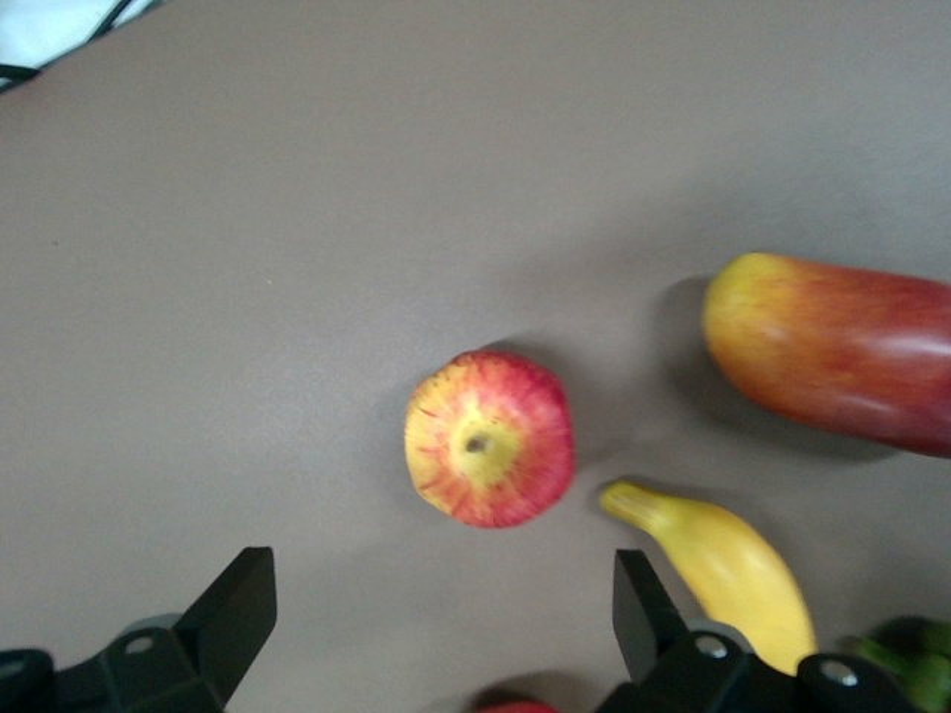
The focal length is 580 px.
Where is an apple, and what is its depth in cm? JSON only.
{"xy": [491, 441], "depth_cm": 21.3}
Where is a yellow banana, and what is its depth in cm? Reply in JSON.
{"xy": [745, 587], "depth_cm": 23.2}
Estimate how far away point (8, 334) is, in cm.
30.5
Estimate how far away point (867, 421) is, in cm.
20.6
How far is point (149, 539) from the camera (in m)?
0.302
